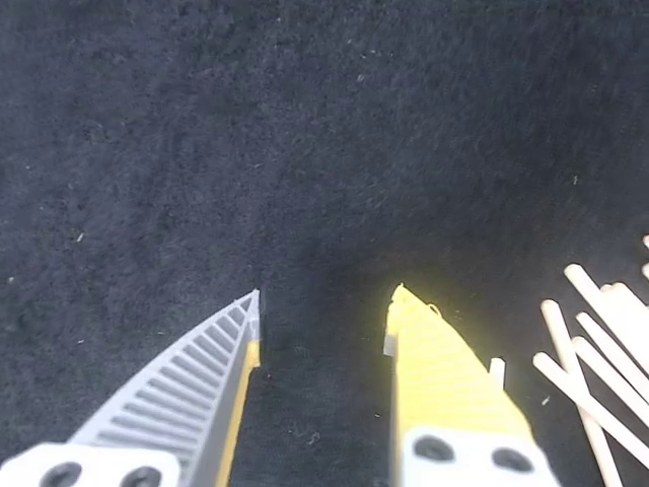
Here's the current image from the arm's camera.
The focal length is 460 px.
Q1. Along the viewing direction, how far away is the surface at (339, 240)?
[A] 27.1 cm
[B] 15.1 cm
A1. [B]

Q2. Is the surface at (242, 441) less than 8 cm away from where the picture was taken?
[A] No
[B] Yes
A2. [A]

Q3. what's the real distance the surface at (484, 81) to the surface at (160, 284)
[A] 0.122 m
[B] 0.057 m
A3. [A]

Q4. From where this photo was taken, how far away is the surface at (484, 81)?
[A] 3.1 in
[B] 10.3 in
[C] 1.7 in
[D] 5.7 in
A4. [D]

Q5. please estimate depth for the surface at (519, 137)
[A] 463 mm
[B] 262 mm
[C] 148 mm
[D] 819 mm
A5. [C]

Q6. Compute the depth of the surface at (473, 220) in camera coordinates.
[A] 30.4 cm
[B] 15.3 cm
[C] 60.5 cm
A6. [B]

